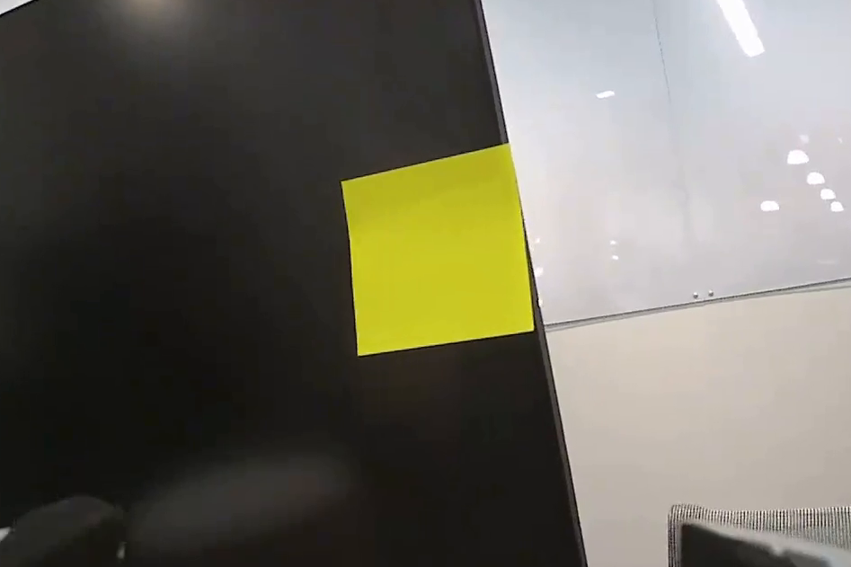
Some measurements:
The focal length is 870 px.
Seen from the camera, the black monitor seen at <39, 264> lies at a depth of 44cm.
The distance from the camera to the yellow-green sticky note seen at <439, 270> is 36cm.
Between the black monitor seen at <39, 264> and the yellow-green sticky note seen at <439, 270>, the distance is 22cm.
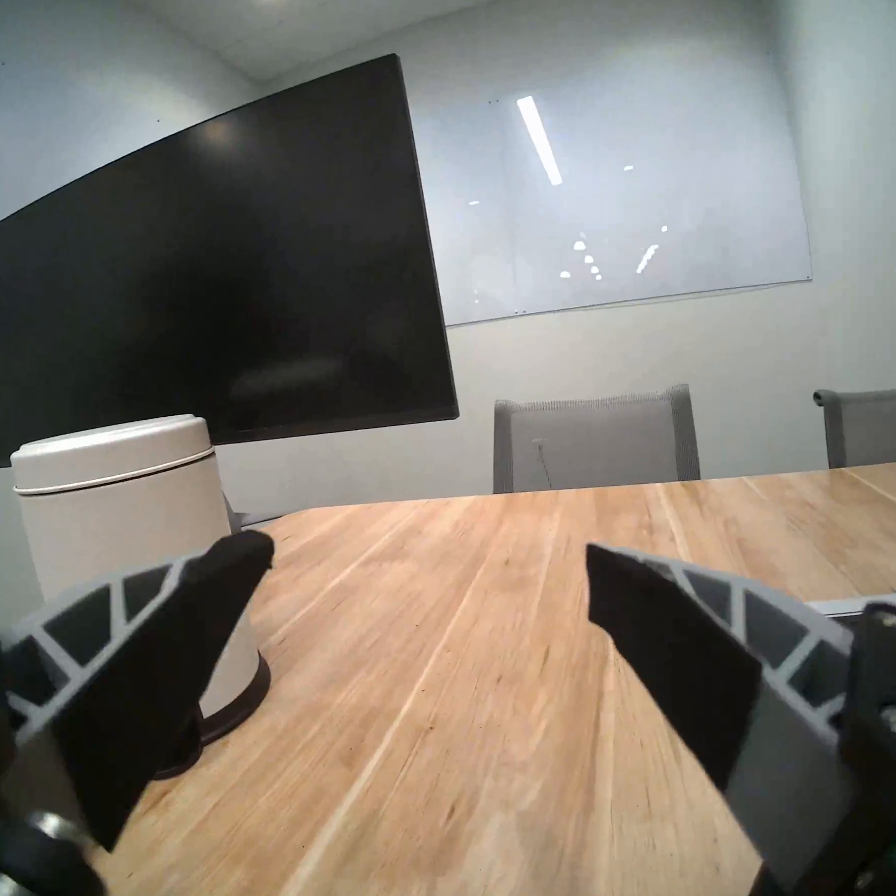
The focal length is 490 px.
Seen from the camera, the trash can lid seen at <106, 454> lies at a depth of 34cm.
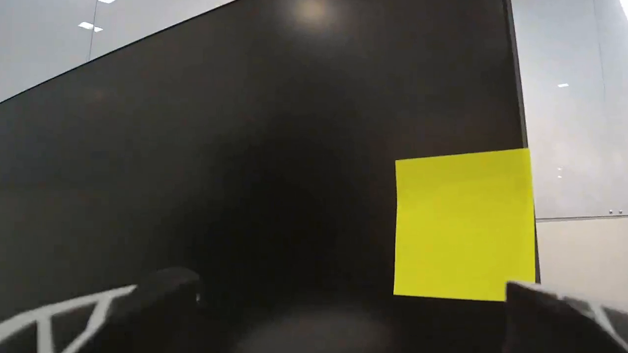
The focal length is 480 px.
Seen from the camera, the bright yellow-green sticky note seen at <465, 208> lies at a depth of 25cm.
